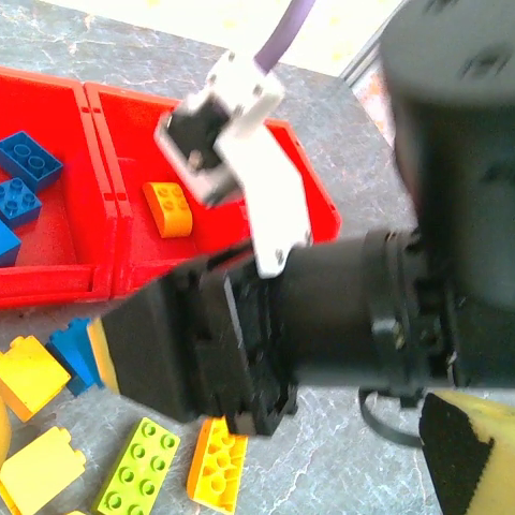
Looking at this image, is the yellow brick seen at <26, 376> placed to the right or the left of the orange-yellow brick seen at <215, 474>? Left
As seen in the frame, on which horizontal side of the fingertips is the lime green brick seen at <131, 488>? Left
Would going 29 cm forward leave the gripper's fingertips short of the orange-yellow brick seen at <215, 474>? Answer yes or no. No
